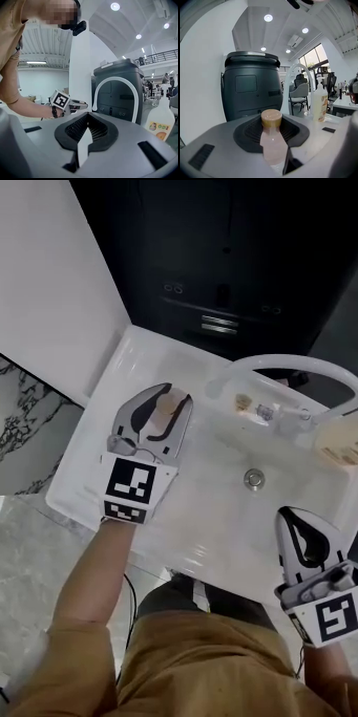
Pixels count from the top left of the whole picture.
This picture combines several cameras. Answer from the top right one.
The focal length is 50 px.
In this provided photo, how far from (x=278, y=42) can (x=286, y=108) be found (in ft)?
18.884

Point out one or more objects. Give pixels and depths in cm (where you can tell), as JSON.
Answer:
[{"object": "dark cabinet", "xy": [251, 88], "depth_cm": 36.9}, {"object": "small pale pink bottle", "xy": [272, 147]}]

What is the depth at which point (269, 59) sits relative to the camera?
44.0 cm

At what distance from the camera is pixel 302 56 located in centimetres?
469.0

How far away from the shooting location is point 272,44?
4073 millimetres

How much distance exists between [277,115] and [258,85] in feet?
1.072

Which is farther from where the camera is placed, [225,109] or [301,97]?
[301,97]

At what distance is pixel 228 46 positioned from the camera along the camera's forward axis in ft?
4.405

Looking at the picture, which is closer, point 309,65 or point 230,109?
point 230,109

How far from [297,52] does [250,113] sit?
253.74 inches

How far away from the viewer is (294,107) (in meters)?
1.703

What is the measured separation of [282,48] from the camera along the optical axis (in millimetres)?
4457

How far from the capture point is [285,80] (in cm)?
14.5

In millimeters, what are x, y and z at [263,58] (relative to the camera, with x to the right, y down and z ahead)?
(-50, -260, 415)

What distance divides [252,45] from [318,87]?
580.9cm

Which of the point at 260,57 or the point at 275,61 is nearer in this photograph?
the point at 260,57

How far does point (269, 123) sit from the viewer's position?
7.5cm

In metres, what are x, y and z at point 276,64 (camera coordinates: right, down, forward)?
(0.069, -0.240, 0.482)
